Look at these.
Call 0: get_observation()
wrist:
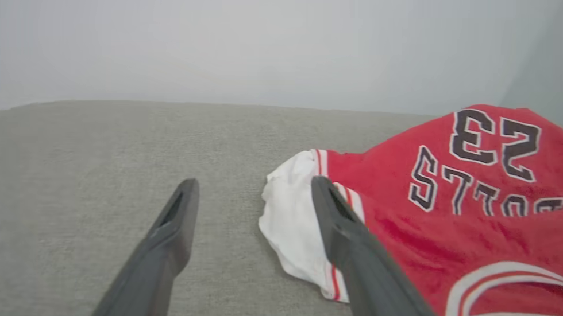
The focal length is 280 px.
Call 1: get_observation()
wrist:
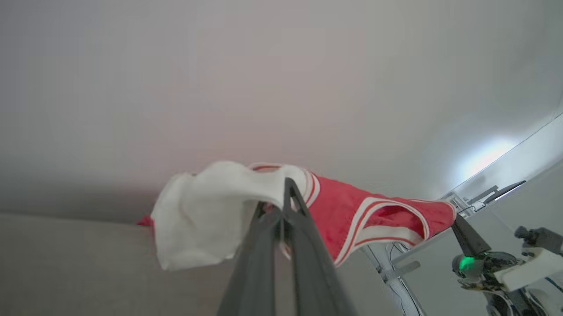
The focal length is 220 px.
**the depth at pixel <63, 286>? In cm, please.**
18.7 cm

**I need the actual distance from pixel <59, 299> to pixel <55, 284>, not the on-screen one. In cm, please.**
1.5 cm

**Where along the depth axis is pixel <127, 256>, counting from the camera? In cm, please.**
24.2 cm

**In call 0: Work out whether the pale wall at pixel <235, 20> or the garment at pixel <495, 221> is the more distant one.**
the pale wall

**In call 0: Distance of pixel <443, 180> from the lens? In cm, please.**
28.8 cm

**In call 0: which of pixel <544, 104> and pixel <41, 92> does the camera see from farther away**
pixel <544, 104>

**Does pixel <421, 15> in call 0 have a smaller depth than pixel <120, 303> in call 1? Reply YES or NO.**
NO

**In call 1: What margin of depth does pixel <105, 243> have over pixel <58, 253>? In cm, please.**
3.5 cm

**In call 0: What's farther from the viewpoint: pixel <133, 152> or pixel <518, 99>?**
pixel <518, 99>

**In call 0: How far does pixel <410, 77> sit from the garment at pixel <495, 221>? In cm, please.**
46.8 cm

